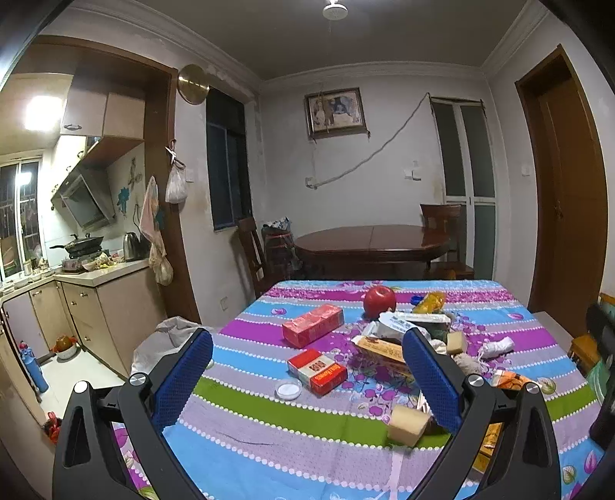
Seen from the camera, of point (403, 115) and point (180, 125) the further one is point (403, 115).
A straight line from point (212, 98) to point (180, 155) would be 0.90 meters long.
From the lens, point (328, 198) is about 2.34 meters away.
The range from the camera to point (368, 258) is 1.23 meters.
